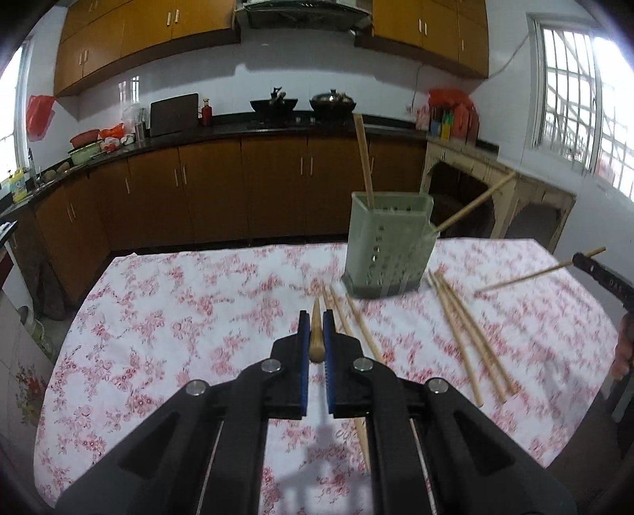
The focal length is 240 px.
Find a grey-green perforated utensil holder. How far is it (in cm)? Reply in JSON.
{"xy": [390, 240], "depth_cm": 30.5}
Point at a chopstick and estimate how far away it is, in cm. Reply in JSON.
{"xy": [507, 283], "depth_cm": 40.3}
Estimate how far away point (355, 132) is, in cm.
129.1
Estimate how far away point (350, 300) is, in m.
0.353
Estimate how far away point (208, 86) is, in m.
1.376
